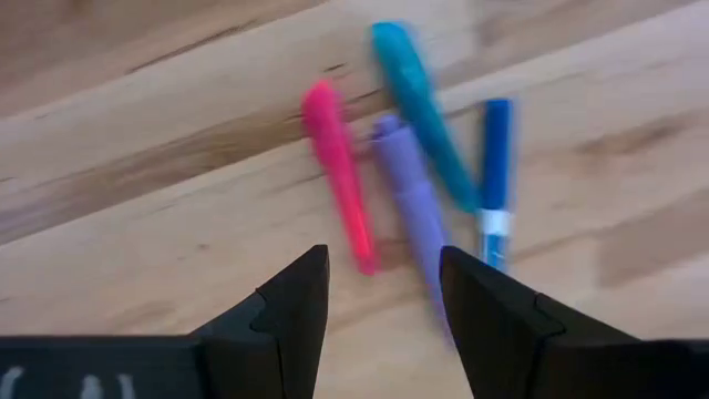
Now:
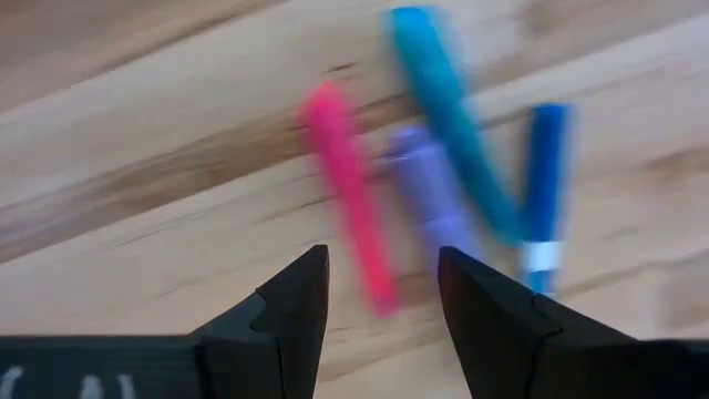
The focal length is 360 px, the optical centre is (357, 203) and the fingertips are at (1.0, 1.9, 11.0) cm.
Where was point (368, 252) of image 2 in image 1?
[354, 220]
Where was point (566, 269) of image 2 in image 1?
[518, 236]
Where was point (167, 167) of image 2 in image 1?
[182, 150]
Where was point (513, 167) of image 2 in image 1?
[470, 150]
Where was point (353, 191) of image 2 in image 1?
[343, 168]
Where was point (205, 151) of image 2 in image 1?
[217, 135]
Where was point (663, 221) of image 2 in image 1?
[593, 196]
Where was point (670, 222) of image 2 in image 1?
[599, 197]
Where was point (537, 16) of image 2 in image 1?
[489, 29]
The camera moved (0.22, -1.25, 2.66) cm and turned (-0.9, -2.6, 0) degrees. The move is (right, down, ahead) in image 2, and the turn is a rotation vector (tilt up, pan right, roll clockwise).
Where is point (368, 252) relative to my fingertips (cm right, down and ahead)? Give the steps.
Same point in image 1: (354, 220)
Lens distortion: small
Without the rotation = (354, 220) rotated by (0.9, 2.6, 0) degrees = (370, 214)
Shift in y = 214 - 252 = -38 px
Pixels from centre = 214 - 203 = 11 px
Depth = (focal length * move down - pixels from centre * move ahead) / shift = (360 * (-1.25) - 11 * 2.66) / (-38) = (-450 - 29.26) / (-38) = -479.26 / (-38) = 12.6 cm
Right of the camera = (x - centre x) * depth / focal length = (368 - 357) * 12.6 / 360 = 0.4 cm
Down from the camera = (y - centre y) * depth / focal length = (252 - 203) * 12.6 / 360 = 1.7 cm
Offset = (right, down, depth) - fingertips = (0.4, 1.7, 12.6) - (1.0, 1.9, 11.0) = (-0.6, -0.2, 1.6) cm
Between the fingers? no
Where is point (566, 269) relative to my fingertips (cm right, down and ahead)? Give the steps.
Same point in image 1: (518, 236)
Lens distortion: small
Without the rotation = (518, 236) rotated by (0.9, 2.6, 0) degrees = (538, 231)
Shift in y = 231 - 269 = -38 px
Pixels from centre = 231 - 203 = 28 px
Depth = (focal length * move down - pixels from centre * move ahead) / shift = (360 * (-1.25) - 28 * 2.66) / (-38) = (-450 - 74.48) / (-38) = -524.48 / (-38) = 13.8 cm
Right of the camera = (x - centre x) * depth / focal length = (566 - 357) * 13.8 / 360 = 8.0 cm
Down from the camera = (y - centre y) * depth / focal length = (269 - 203) * 13.8 / 360 = 2.5 cm
Offset = (right, down, depth) - fingertips = (8.0, 2.5, 13.8) - (1.0, 1.9, 11.0) = (7.0, 0.6, 2.8) cm
Between the fingers? no
